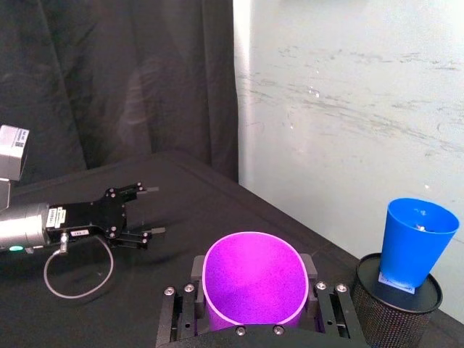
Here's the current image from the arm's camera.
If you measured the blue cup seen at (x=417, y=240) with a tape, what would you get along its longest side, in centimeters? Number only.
10.3

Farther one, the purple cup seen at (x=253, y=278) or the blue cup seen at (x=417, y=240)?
blue cup

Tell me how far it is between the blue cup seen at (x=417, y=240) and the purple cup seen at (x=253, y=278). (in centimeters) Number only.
19.3

